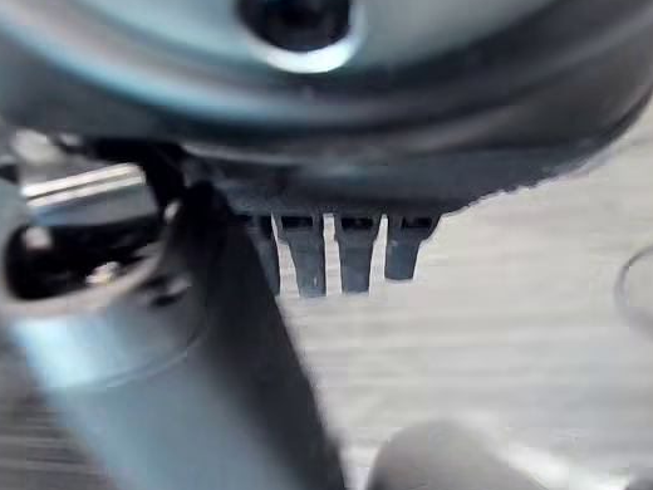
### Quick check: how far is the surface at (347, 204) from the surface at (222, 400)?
0.041 m.

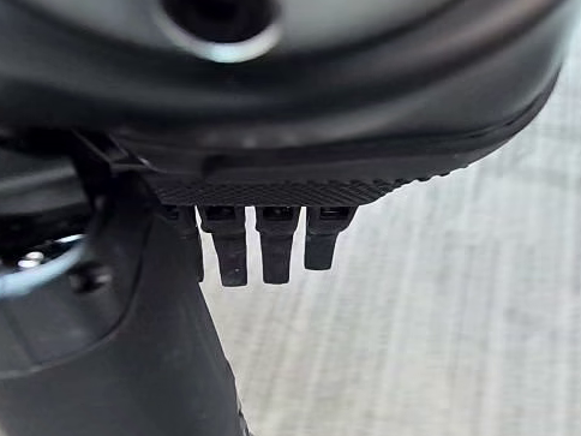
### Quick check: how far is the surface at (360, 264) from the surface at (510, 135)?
0.536 m.

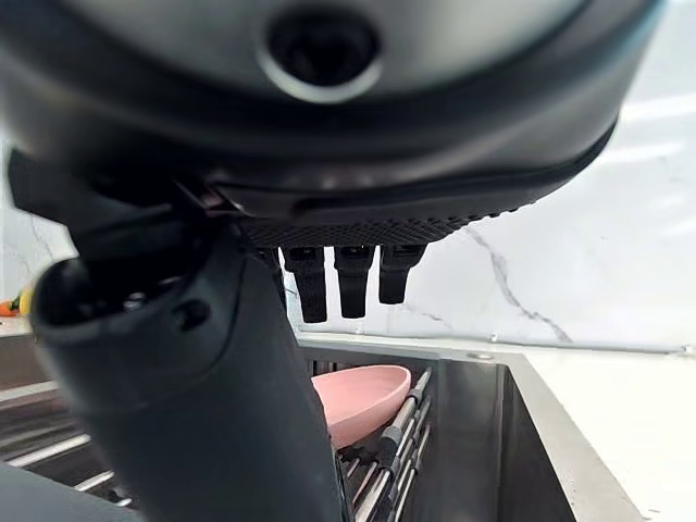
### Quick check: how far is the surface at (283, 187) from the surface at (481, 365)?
0.358 m.

